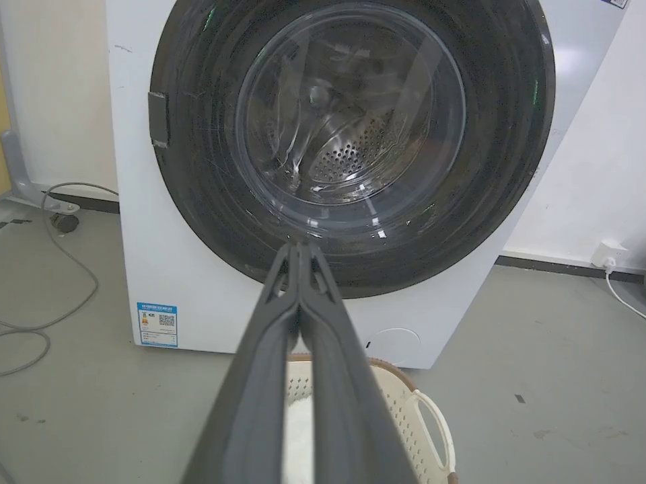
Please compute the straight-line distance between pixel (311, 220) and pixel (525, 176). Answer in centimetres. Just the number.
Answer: 30.8
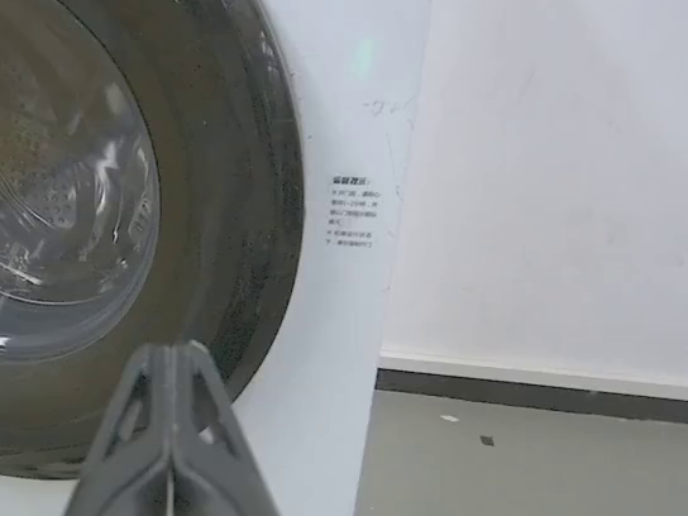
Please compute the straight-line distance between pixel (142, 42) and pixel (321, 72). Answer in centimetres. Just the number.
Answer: 10.7
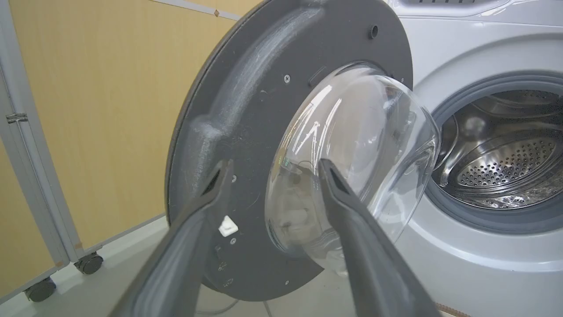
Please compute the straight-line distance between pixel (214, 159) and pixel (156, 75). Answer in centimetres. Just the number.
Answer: 61.2
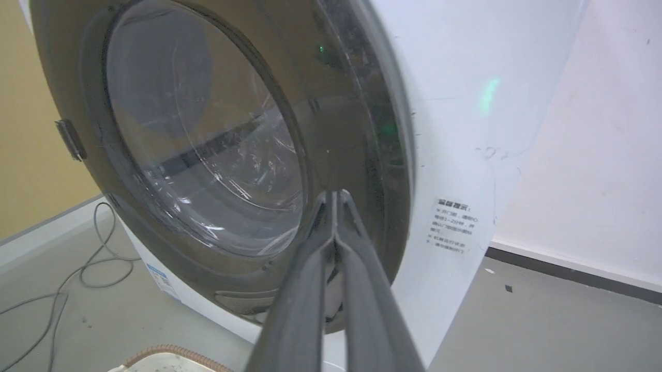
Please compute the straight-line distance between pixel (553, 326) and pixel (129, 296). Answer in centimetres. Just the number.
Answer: 108.7
